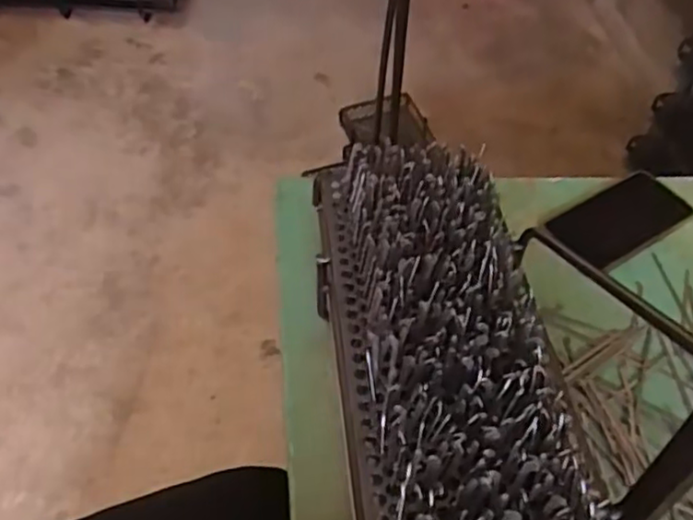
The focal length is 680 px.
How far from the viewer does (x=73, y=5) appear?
2020 millimetres

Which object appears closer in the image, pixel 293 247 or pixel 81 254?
pixel 293 247

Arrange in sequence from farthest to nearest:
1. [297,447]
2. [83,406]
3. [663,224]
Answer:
1. [83,406]
2. [663,224]
3. [297,447]

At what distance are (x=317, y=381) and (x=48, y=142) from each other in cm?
137.7

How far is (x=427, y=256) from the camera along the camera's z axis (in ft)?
1.484

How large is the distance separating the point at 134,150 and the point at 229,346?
629mm

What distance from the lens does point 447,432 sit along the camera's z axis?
14.40 inches

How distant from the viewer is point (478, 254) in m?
0.456

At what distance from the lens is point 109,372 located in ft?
3.997

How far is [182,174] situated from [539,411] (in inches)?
53.61

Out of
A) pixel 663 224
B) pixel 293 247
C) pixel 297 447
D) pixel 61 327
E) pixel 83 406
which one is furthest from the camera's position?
pixel 61 327

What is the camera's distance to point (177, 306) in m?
1.328

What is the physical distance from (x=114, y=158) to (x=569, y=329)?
1.297 metres

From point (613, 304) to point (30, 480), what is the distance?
96.8 cm

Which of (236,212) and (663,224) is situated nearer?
(663,224)

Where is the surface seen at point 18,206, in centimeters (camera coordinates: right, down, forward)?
(-70.7, -11.4, 147.3)

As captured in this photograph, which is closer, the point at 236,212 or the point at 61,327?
the point at 61,327

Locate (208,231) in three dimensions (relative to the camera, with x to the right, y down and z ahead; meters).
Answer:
(-0.295, -0.060, 1.456)

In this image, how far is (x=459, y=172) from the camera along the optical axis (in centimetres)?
51.1

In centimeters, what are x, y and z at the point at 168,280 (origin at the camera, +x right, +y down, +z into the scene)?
(-36.1, 4.2, 137.6)

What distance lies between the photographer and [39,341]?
4.280ft

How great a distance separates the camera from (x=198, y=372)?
1.242 metres

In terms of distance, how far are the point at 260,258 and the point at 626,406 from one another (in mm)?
964
